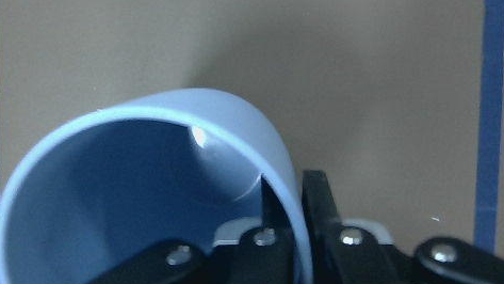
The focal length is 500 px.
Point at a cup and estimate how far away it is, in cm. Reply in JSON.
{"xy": [173, 163], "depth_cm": 23.1}
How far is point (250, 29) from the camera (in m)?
0.231
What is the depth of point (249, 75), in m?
0.232
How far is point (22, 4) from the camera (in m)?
0.241
